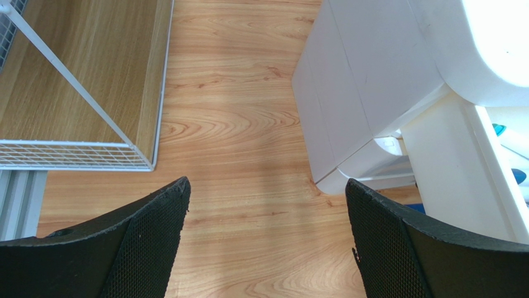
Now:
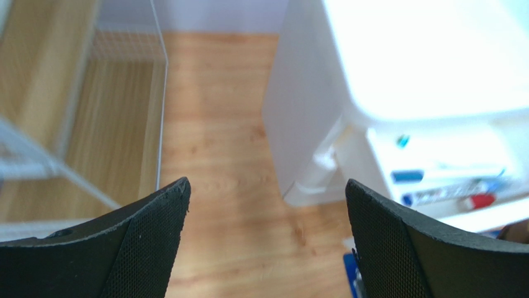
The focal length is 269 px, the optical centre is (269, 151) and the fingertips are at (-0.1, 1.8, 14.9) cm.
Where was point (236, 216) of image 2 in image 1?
[245, 158]
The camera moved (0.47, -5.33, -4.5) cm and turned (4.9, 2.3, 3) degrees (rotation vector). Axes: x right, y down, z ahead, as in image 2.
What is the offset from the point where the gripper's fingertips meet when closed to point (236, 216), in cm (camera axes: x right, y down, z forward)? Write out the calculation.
Same point in image 1: (245, 158)
Lens distortion: small
Without the rotation = (245, 158) rotated by (-4.9, -2.3, -3) degrees = (235, 183)
Disparity in y = 183 - 216 = -33 px
Pixels from centre = 183 - 151 = 32 px
Depth = (focal length * move down - pixels from centre * move ahead) / disparity = (269 * (-5.33) - 32 * (-4.5)) / (-33) = (-1433.77 - (-144)) / (-33) = -1289.77 / (-33) = 39.1 cm
Right of the camera = (x - centre x) * depth / focal length = (236 - 269) * 39.1 / 269 = -4.8 cm
Down from the camera = (y - centre y) * depth / focal length = (216 - 151) * 39.1 / 269 = 9.4 cm
From the fingertips = (right, down, depth) - fingertips = (-4.8, 9.4, 39.1) - (-0.1, 1.8, 14.9) = (-4.7, 7.6, 24.2) cm
Between the fingers? no
